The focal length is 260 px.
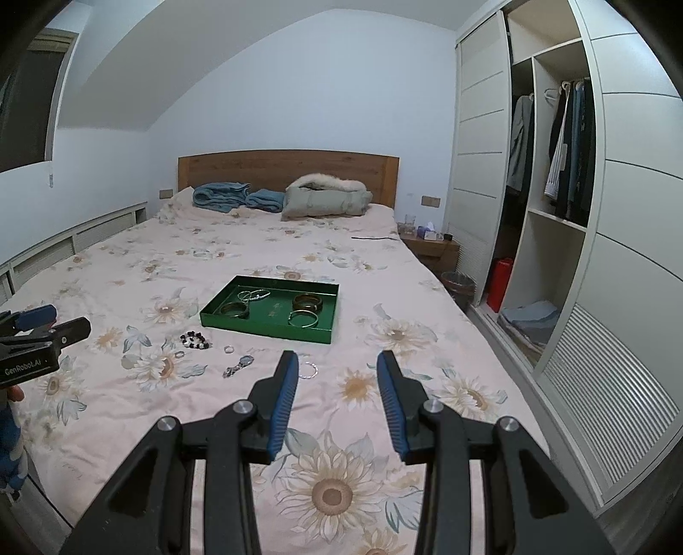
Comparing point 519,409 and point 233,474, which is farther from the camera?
point 519,409

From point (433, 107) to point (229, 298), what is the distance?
212.6cm

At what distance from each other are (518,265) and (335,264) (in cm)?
108.8

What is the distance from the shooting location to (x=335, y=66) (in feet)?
5.109

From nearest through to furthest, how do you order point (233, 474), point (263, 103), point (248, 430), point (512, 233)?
1. point (233, 474)
2. point (248, 430)
3. point (512, 233)
4. point (263, 103)

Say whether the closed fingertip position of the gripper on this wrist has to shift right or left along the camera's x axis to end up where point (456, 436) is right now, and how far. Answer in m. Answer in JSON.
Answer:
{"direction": "right", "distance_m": 0.034}

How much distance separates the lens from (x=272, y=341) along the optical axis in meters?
0.512

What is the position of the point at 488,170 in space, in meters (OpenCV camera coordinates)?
(0.981, -0.763, 1.381)

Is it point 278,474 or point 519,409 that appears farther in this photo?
point 519,409

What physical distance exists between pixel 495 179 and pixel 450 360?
1387 millimetres

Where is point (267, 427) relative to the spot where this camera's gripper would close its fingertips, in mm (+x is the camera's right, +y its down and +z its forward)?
(-24, 8, -56)

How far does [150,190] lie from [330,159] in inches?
68.60

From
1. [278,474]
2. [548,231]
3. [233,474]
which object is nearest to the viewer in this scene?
[233,474]

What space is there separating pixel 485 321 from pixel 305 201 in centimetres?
133.0

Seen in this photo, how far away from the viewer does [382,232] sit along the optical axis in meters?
1.486

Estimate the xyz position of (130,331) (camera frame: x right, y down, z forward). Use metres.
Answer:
(-0.481, 0.100, 0.461)

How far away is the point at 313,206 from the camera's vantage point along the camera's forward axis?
1533 millimetres

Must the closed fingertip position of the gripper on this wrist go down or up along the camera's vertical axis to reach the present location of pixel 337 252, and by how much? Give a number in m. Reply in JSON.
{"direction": "up", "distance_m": 0.186}

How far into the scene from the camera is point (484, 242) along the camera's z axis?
1488 millimetres

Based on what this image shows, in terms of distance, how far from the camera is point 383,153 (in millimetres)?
1861

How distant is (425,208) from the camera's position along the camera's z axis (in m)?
2.057

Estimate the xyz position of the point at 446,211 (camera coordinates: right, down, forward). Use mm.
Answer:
(933, -653, 2063)

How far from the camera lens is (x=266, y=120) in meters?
1.733

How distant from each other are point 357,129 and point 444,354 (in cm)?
188.3

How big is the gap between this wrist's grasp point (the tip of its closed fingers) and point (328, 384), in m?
0.317

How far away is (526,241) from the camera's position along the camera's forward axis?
1193mm

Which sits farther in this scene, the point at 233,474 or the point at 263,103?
the point at 263,103
